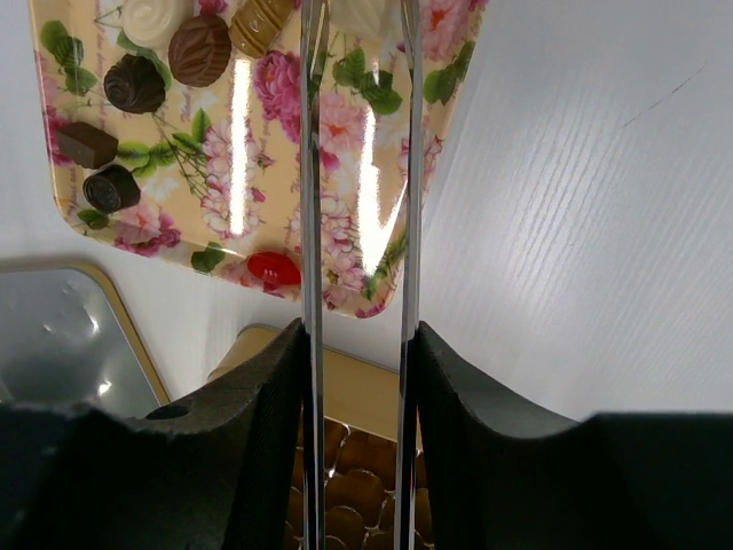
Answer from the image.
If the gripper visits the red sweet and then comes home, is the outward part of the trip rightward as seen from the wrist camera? no
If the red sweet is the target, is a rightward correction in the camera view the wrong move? yes
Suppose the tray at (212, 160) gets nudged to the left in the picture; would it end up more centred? no
